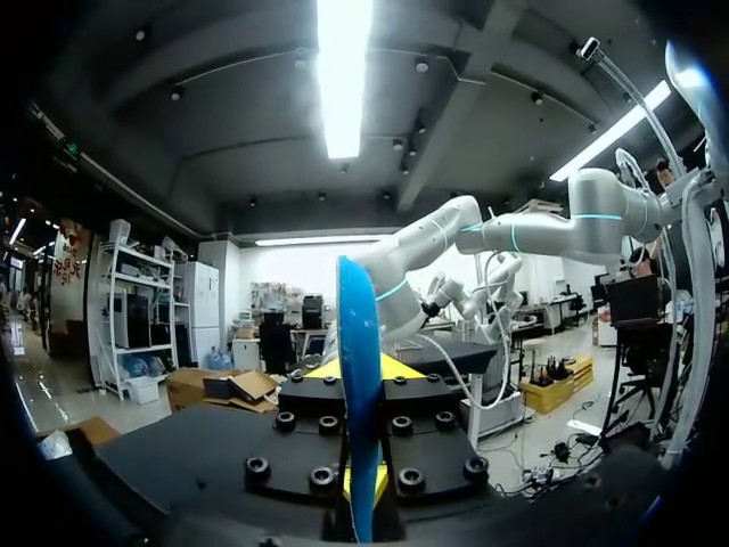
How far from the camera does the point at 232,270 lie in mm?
4338

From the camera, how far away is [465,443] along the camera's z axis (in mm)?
53

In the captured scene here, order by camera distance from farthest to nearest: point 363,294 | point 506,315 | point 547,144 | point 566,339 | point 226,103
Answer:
point 566,339 → point 547,144 → point 226,103 → point 506,315 → point 363,294

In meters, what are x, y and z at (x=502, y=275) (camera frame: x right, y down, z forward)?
(0.768, 0.046, 1.208)

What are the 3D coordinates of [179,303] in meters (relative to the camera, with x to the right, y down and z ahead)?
(-2.806, 0.548, 2.774)

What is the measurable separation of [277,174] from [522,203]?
16.135 ft

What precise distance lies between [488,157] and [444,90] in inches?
73.49

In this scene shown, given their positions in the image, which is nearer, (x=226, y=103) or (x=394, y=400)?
(x=394, y=400)

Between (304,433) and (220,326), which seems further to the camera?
(220,326)

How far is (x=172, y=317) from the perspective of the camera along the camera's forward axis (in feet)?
8.352

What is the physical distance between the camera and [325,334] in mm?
4197

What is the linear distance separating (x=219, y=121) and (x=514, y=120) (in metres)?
3.911

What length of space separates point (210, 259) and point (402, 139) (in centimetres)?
409.7

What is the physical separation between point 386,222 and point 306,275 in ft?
6.201

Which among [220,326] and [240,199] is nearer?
[220,326]

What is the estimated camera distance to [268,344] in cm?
319.2

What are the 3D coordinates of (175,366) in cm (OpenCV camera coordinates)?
(-270.4, 140.7, 239.1)

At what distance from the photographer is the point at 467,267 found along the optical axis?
14.933 feet

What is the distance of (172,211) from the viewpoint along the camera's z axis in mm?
2993

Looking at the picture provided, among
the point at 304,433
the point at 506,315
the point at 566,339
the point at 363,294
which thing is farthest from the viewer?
the point at 566,339

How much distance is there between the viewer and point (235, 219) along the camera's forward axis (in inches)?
173.61

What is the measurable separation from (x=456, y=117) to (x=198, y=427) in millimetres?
3009

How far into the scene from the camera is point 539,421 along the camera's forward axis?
1224 millimetres
